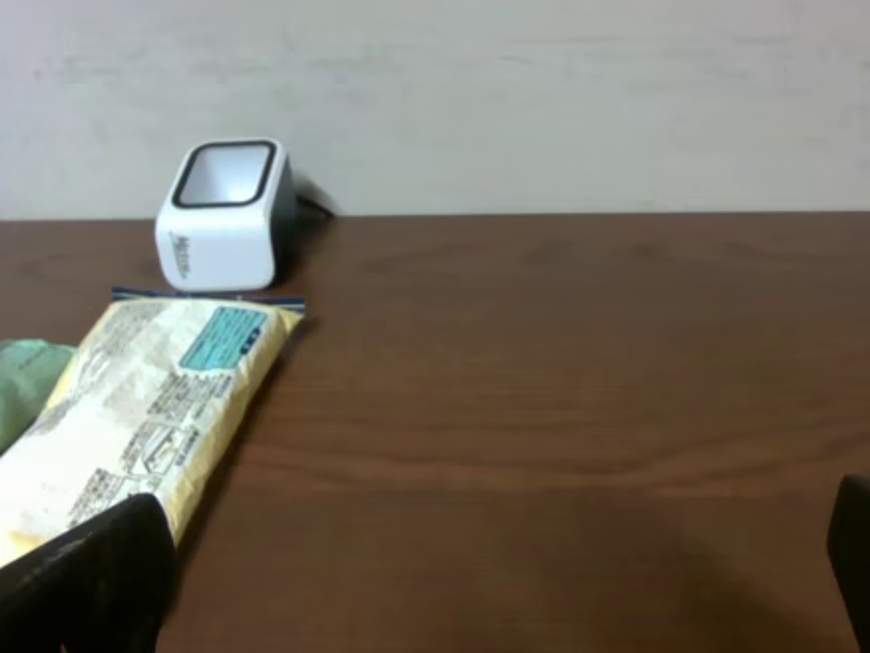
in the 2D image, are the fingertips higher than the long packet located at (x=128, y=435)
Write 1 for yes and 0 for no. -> 0
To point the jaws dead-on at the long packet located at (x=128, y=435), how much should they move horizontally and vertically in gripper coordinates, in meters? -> 0.180 to the left, 0.117 down
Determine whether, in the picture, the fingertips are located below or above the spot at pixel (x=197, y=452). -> below
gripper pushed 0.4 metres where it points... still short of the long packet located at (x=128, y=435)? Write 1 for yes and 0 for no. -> 0
